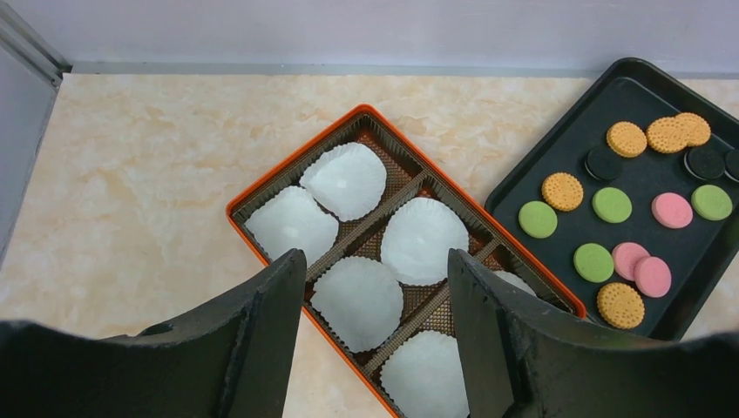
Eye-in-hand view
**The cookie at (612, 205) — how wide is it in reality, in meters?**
about 0.047 meters

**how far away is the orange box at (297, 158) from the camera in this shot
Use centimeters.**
about 40.6 centimeters

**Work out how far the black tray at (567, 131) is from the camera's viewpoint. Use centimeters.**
about 49.0 centimeters

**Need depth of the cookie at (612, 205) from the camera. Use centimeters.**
about 44.8 centimeters

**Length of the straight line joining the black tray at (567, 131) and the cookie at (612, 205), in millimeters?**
about 111 millimeters

